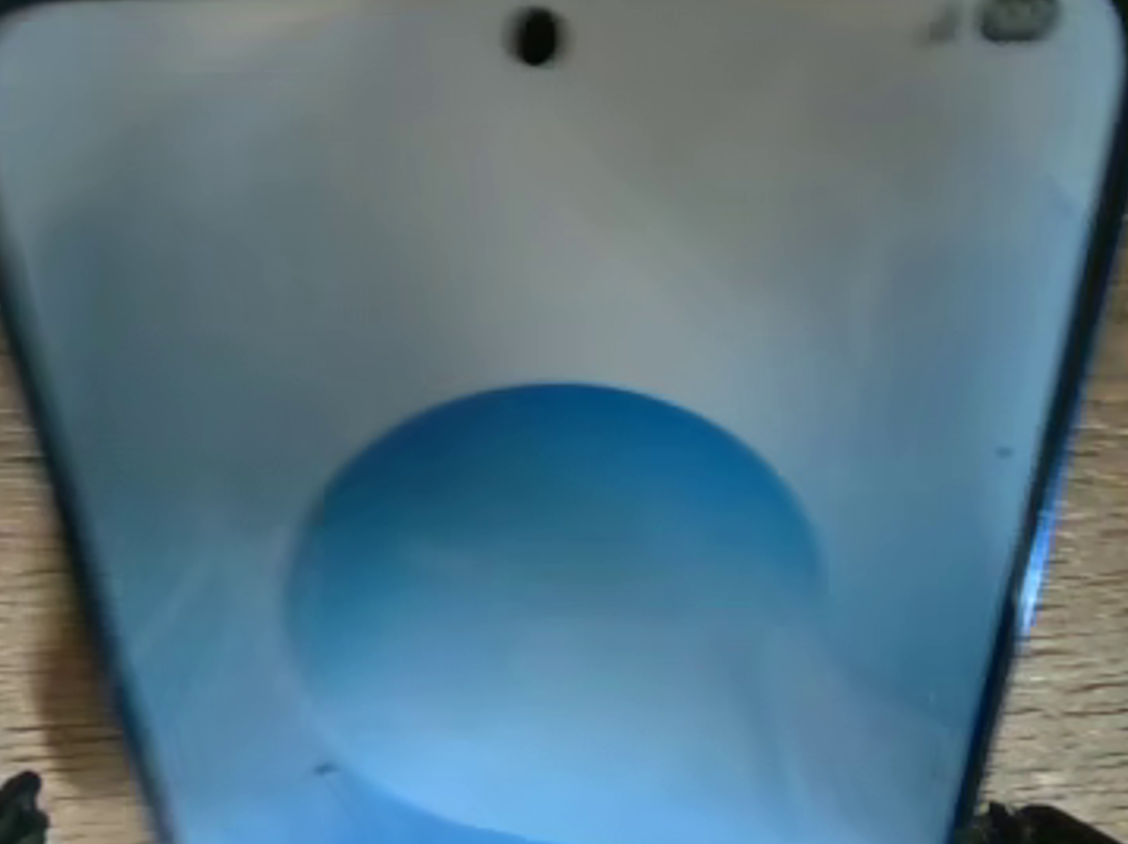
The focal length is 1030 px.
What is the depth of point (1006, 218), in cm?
6.6
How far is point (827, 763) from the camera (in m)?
0.09
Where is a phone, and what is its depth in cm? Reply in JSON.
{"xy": [549, 256], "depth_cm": 6.7}
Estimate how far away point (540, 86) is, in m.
0.06
